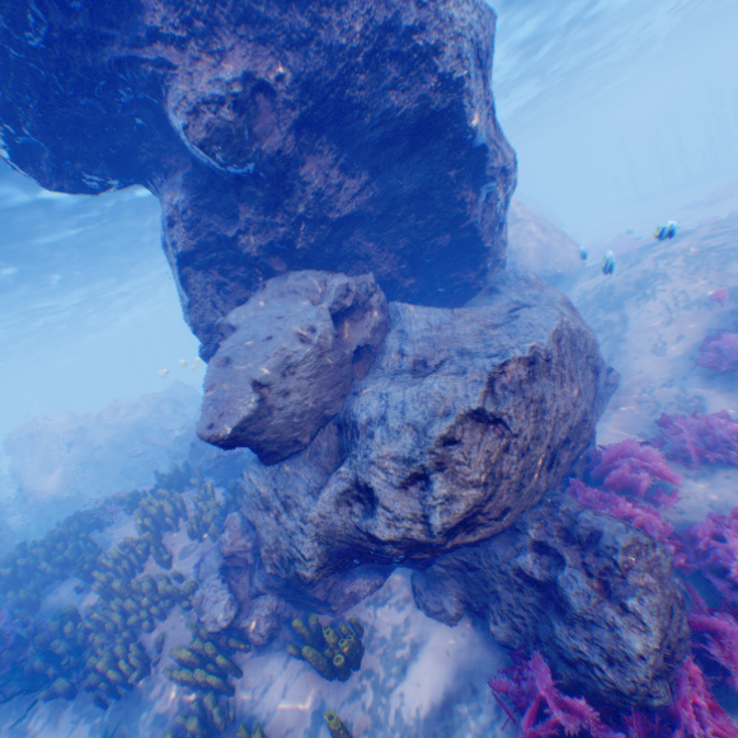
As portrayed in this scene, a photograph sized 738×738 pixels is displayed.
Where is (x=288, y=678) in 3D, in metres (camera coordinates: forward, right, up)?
(5.92, -1.19, -4.59)

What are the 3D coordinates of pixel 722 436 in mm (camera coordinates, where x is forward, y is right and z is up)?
(6874, 5854, -1123)

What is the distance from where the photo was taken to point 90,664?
21.6 feet

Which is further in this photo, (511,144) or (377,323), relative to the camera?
(511,144)

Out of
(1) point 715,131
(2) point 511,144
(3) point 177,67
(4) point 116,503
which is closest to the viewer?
(3) point 177,67

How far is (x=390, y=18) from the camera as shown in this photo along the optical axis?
5.40 m

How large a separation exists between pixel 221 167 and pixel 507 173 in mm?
5299

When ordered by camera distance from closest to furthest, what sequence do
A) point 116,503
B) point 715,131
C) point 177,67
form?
1. point 177,67
2. point 116,503
3. point 715,131

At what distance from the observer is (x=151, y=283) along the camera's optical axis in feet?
129

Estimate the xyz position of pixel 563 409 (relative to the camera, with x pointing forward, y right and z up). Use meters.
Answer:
(5.57, 2.63, -0.56)

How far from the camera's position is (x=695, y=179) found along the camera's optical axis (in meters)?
42.8

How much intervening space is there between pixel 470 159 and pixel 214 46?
13.2 feet

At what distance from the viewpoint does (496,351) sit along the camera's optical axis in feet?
18.7

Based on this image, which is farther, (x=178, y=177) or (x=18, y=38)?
(x=178, y=177)

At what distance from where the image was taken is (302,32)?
213 inches

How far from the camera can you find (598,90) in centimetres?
4526

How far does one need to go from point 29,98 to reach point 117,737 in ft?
30.4

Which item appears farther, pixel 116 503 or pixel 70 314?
pixel 70 314

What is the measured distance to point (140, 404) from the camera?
22080 millimetres

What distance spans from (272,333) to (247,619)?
4.54 m

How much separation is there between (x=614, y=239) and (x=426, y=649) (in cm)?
2900

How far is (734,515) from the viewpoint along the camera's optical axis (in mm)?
5418

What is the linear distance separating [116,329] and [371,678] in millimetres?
65734
